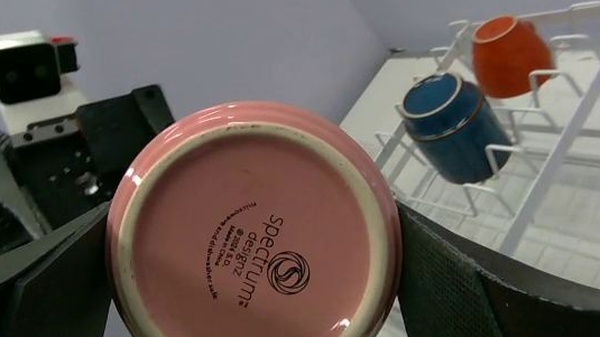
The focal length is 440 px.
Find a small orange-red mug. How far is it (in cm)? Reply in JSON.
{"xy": [508, 47], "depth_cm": 37.1}
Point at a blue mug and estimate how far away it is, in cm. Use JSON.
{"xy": [451, 120], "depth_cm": 32.8}
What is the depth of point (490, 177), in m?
0.35
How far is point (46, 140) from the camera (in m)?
0.28
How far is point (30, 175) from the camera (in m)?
0.27
